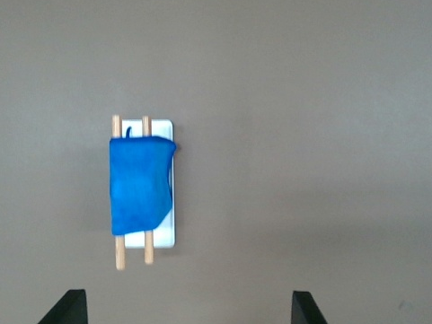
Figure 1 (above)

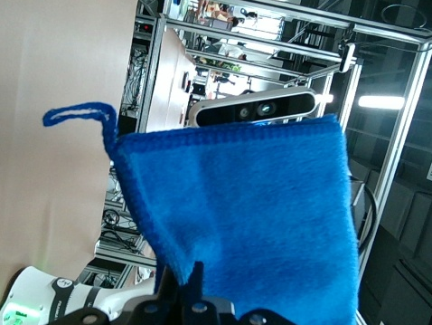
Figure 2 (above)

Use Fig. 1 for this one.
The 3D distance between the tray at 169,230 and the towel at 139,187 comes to 153 mm.
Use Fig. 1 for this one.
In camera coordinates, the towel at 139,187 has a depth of 541 mm.
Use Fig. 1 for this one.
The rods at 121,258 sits 543 mm from the camera.
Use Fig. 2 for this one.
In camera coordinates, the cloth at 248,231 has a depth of 168 mm.
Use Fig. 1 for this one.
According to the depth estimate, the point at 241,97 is 661 mm from the camera.
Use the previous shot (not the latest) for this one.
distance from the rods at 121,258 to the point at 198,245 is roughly 170 mm
